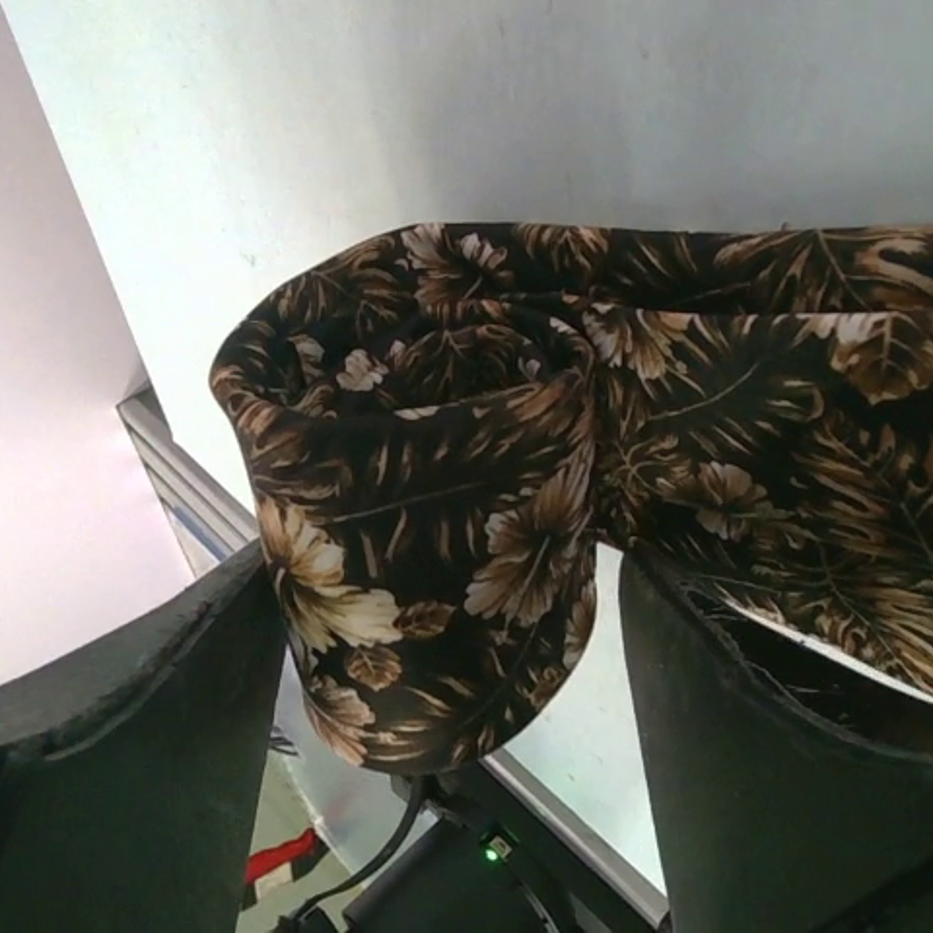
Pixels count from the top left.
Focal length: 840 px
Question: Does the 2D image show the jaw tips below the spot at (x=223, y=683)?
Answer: No.

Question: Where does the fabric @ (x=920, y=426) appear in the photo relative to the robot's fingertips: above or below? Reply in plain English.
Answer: The fabric @ (x=920, y=426) appears above the robot's fingertips in the photo.

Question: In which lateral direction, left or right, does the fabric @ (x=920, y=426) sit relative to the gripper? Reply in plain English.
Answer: Aligning the TCP with the fabric @ (x=920, y=426) requires a shift to the right.

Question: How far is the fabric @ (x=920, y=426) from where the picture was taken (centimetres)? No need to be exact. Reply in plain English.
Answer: The depth of the fabric @ (x=920, y=426) is 9 centimeters.

